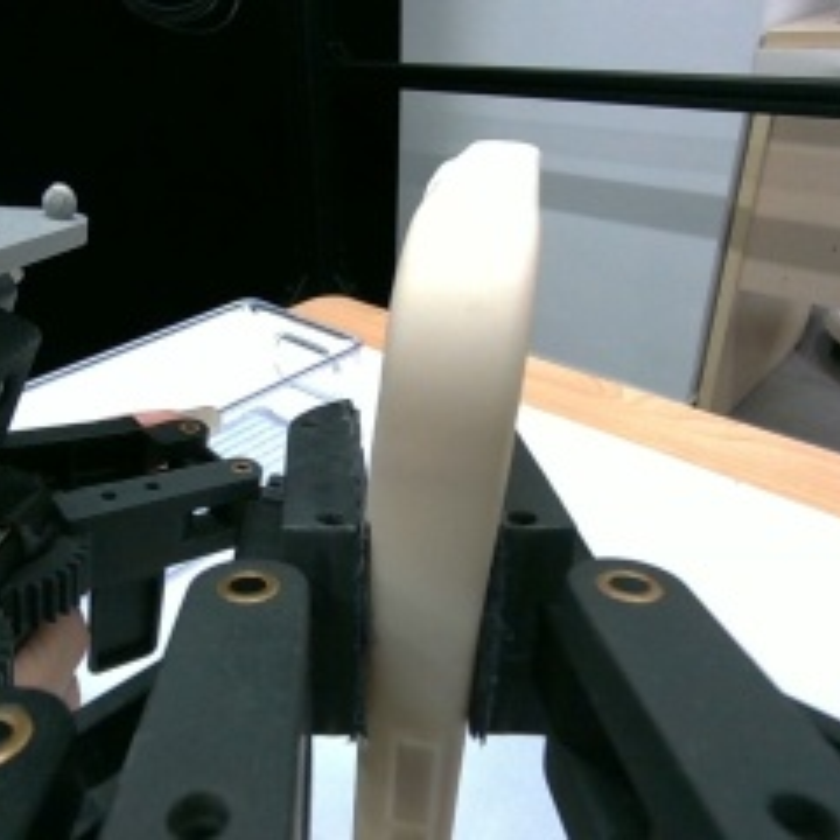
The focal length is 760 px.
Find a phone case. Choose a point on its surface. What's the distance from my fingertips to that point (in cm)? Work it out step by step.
Where the fingertips would meet: pixel (390, 463), depth ≈ 11.2 cm
Phone case: pixel (449, 435), depth ≈ 7.3 cm
Forward = object depth - fingertip depth = 7.3 - 11.2 = -3.9 cm
Right of the fingertips ≈ 0.3 cm
Down from the fingertips ≈ -0.5 cm
Straight-line distance = √(forward² + right² + down²) = √((-3.9)² + 0.3² + (-0.5)²) = 3.9 cm
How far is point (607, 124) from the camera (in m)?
1.376
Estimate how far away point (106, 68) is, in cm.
129.8
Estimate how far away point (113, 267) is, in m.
1.421
